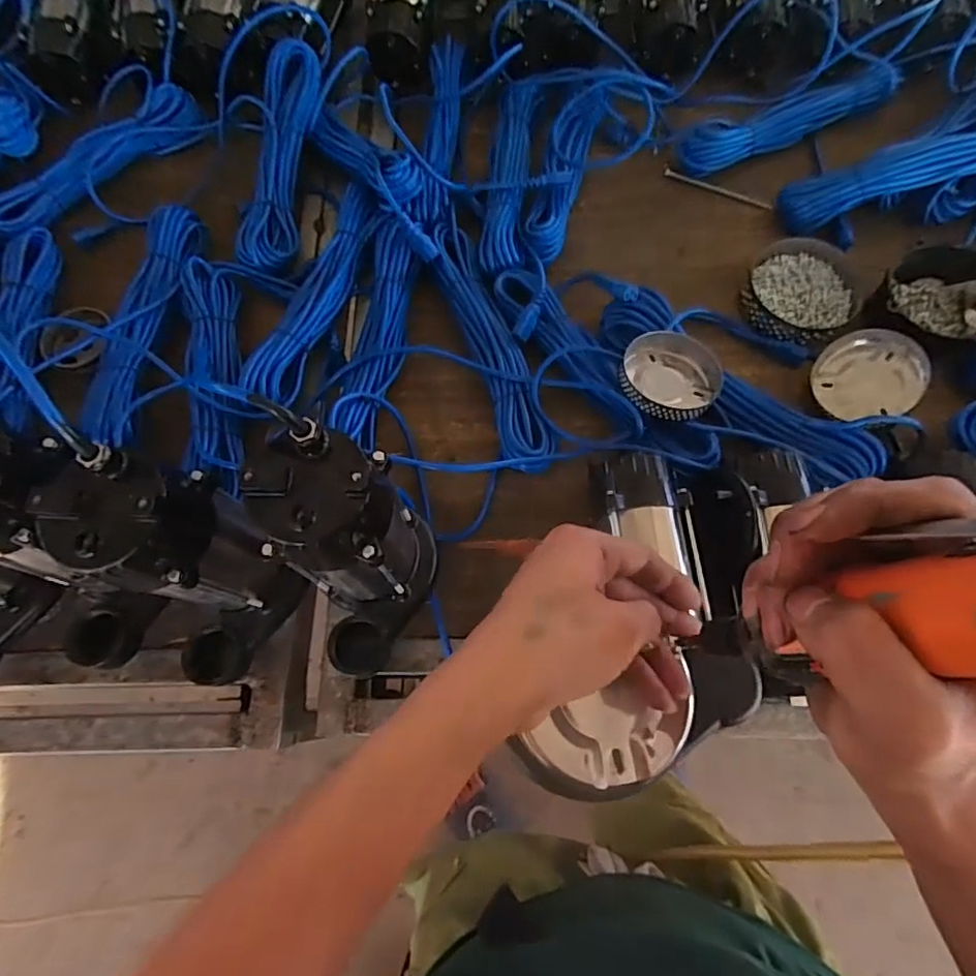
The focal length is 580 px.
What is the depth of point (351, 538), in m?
0.421
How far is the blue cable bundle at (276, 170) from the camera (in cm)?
79.3
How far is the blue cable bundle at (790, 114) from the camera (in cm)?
81.8
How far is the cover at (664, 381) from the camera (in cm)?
64.3
